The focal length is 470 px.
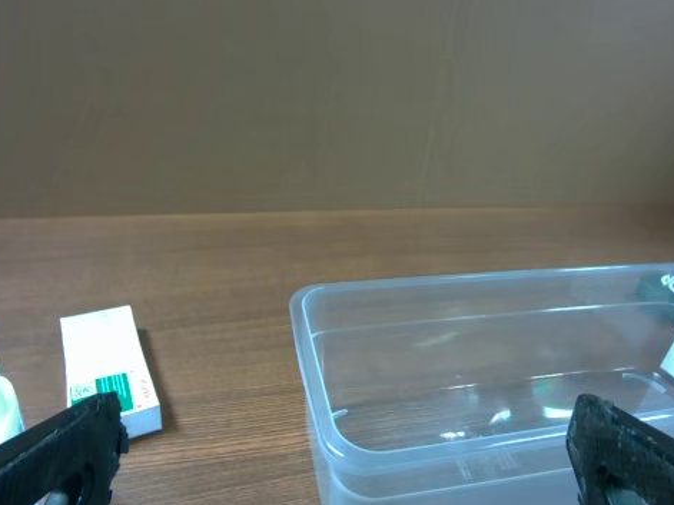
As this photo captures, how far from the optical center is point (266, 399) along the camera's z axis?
33.5 cm

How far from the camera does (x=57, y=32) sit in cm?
48.3

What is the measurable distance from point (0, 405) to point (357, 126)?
1.593 feet

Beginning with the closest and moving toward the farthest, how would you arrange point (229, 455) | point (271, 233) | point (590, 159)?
point (229, 455) < point (271, 233) < point (590, 159)

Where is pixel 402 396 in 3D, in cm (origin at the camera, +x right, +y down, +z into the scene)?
(4.9, 10.8, 34.4)

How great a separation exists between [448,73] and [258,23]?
239 mm

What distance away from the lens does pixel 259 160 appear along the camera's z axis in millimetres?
592

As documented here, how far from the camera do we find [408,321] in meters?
0.31

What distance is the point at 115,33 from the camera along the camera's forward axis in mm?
493

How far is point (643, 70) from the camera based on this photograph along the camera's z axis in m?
0.63

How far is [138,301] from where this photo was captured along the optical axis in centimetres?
43.5

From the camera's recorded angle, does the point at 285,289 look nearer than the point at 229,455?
No

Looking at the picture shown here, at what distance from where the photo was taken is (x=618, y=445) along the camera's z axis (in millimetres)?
77

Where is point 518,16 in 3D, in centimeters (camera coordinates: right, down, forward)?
(22.3, -29.0, 56.1)

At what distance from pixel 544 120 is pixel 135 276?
0.56m

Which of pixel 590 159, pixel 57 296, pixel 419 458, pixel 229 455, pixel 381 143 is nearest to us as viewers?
pixel 419 458

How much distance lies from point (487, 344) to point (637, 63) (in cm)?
52.9

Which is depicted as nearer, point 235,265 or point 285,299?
point 285,299

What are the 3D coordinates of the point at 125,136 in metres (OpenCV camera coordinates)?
(-0.247, -0.135, 0.547)

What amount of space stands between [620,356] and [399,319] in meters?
0.20

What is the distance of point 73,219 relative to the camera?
57.5 centimetres

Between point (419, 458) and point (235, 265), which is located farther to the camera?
point (235, 265)

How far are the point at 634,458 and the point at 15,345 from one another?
42.7cm
